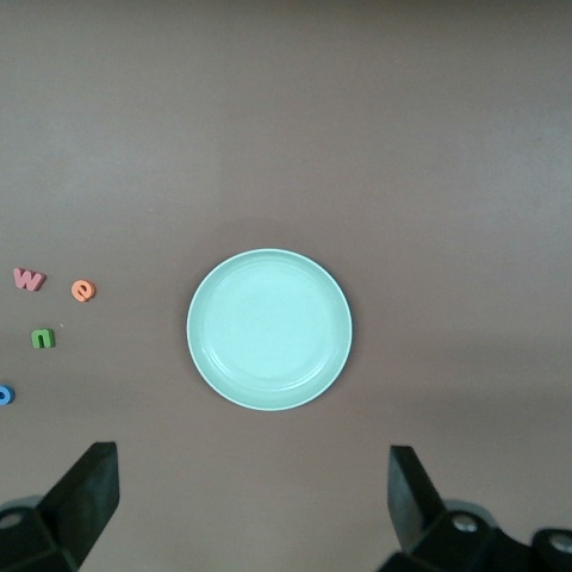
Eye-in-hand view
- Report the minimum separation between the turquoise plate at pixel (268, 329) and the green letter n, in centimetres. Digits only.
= 17.9
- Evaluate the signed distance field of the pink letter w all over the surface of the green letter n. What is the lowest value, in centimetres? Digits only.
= 5.2
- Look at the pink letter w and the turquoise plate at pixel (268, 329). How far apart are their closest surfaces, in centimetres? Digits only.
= 19.0
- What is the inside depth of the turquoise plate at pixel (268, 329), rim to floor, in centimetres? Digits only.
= 1.7
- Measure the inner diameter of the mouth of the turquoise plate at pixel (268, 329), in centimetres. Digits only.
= 18.7
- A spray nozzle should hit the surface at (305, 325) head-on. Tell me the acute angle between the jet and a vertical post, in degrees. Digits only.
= 1
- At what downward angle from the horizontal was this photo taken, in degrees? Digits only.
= 83
